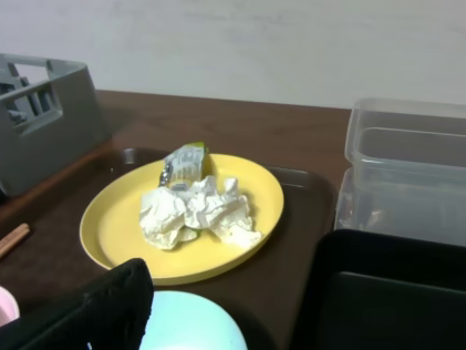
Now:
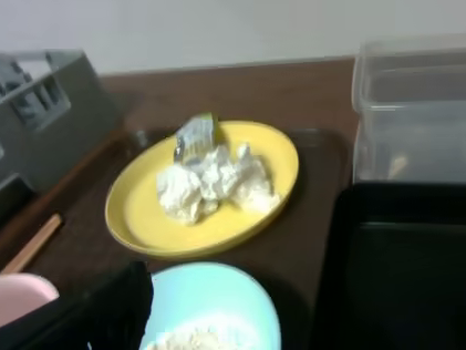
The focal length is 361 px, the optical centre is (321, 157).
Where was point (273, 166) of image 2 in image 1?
[258, 203]
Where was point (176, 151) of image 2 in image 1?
[163, 174]
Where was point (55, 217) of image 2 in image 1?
[23, 226]
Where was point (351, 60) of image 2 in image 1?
[347, 110]
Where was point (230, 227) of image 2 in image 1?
[208, 259]
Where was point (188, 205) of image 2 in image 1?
[169, 230]
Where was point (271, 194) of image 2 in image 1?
[253, 230]
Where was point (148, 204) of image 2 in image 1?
[126, 224]
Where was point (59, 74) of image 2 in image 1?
[57, 83]
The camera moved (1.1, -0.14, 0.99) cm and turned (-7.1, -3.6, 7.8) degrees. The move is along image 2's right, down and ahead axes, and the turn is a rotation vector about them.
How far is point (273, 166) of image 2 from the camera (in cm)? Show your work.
Same point in image 1: (258, 203)
Lens distortion: small
With the camera's turn undone = (258, 203) rotated by (7.1, 3.6, -7.8) degrees = (285, 164)
Shift in x = 285 - 273 = 12 px
Pixels from centre = 285 - 321 = -36 px
Depth = (focal length * move right - pixels from centre * move ahead) / shift = (361 * 1.1 - (-36) * 0.99) / 12 = (397.1 - (-35.64)) / 12 = 432.74 / 12 = 36.1 cm
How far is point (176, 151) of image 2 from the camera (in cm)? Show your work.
Same point in image 1: (163, 174)
Lens distortion: small
With the camera's turn undone = (163, 174) rotated by (7.1, 3.6, -7.8) degrees = (190, 149)
Shift in x = 190 - 176 = 14 px
Pixels from centre = 190 - 321 = -131 px
Depth = (focal length * move right - pixels from centre * move ahead) / shift = (361 * 1.1 - (-131) * 0.99) / 14 = (397.1 - (-129.69)) / 14 = 526.79 / 14 = 37.6 cm
